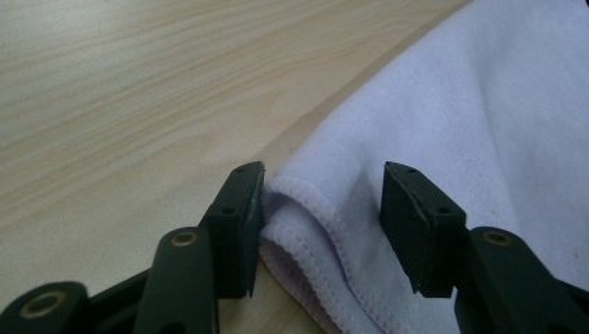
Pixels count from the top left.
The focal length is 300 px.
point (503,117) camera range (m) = 0.183
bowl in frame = no
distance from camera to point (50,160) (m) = 0.099
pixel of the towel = (486,105)
